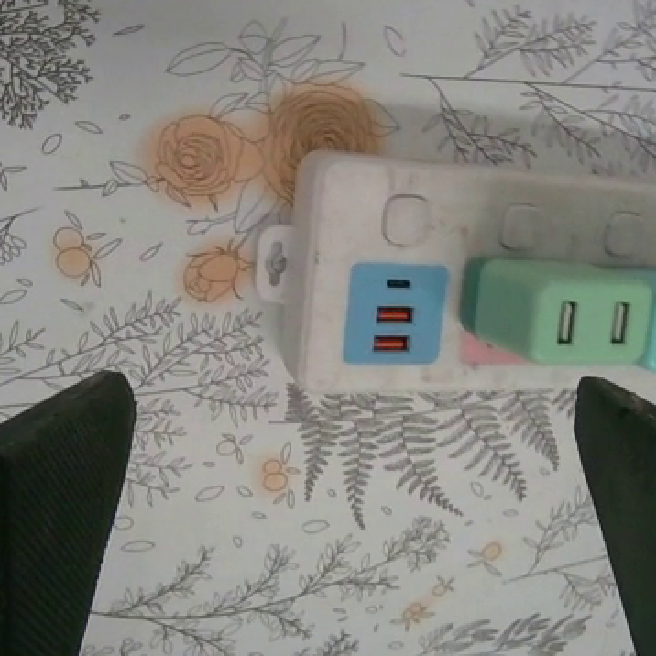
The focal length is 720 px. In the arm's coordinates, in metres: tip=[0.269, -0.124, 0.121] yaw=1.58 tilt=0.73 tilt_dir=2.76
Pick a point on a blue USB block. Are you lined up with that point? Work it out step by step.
Blue USB block: at (394, 297)
Spot straight below the gripper: (254, 294)
Gap right in the image ≈ 0.040 m
Gap up in the image ≈ 0.002 m
Image right, in the arm's axes = (cos(yaw), sin(yaw)) = (cos(1.58), sin(1.58)) = (-0.009, 1.000)
Image up, in the arm's axes = (-sin(yaw), cos(yaw)) = (-1.000, -0.009)
Move = gap right × image right + gap up × image up = 0.040 × (-0.009, 1.000) + 0.002 × (-1.000, -0.009) = (-0.002, 0.040) m
New position = tip + move = (0.269, -0.124) + (-0.002, 0.040) = (0.267, -0.084) m
Length of the move = √((-0.002)² + 0.040²) = 0.040 m
Lined up (within 0.02 m)? 0.040 ≥ 0.02, so no
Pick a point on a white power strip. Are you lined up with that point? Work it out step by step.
White power strip: at (365, 209)
Spot straight below the gripper: (254, 294)
Gap right in the image ≈ 0.029 m
Gap up in the image ≈ 0.031 m
Image right, in the arm's axes = (cos(yaw), sin(yaw)) = (cos(1.58), sin(1.58)) = (-0.009, 1.000)
Image up, in the arm's axes = (-sin(yaw), cos(yaw)) = (-1.000, -0.009)
Move = gap right × image right + gap up × image up = 0.029 × (-0.009, 1.000) + 0.031 × (-1.000, -0.009) = (-0.031, 0.029) m
New position = tip + move = (0.269, -0.124) + (-0.031, 0.029) = (0.238, -0.095) m
Length of the move = √((-0.031)² + 0.029²) = 0.042 m
Lined up (within 0.02 m)? 0.042 ≥ 0.02, so no
